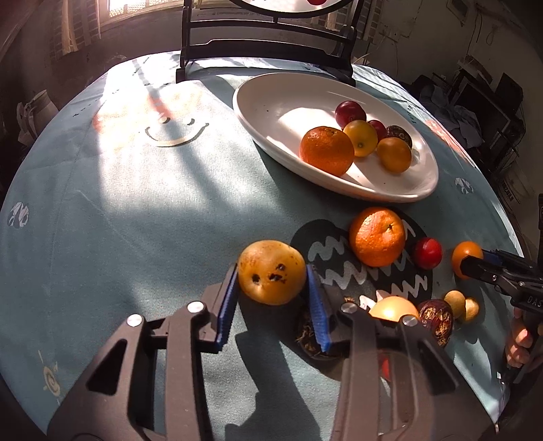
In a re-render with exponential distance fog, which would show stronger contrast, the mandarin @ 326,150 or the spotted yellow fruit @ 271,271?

the spotted yellow fruit

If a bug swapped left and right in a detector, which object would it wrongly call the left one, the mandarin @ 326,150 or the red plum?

the red plum

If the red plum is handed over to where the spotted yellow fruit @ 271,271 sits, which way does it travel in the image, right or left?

left

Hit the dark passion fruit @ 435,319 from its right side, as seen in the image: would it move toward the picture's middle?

yes

